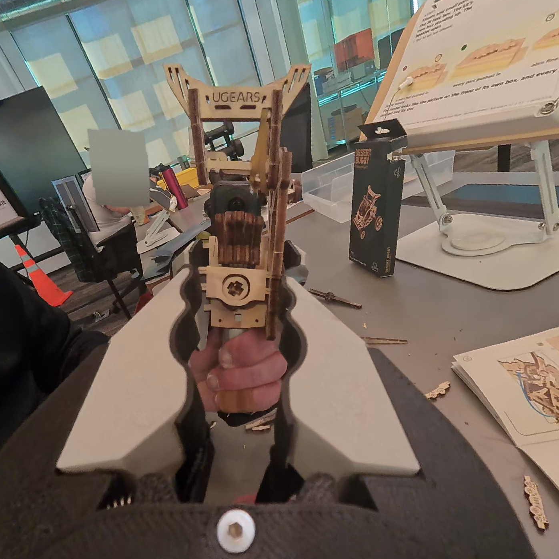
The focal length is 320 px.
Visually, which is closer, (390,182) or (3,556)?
(3,556)

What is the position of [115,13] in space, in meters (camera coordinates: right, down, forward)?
(-2.166, -3.373, 4.261)

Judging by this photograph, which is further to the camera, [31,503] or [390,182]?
[390,182]

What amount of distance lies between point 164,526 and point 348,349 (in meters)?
0.064

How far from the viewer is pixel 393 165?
44.4cm

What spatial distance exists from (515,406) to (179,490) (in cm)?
28.5

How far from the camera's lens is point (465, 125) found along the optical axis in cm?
39.8

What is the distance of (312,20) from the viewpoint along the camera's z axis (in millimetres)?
5073

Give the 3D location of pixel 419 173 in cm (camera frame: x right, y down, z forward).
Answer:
(19.8, -14.8, 52.1)

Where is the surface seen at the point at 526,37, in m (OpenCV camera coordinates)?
(0.252, -0.247, 0.402)

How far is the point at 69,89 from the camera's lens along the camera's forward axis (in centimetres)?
422.0

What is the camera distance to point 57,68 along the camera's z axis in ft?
13.484

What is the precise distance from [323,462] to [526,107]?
1.342 feet

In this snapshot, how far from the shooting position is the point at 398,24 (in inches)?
205.74

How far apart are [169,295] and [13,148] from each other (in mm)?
4090

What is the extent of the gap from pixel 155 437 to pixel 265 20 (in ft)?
19.807

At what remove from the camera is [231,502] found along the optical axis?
0.819ft

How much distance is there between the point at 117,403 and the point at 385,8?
21.417 feet

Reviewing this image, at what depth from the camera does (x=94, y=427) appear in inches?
2.42

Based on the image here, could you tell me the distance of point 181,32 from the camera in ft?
15.275
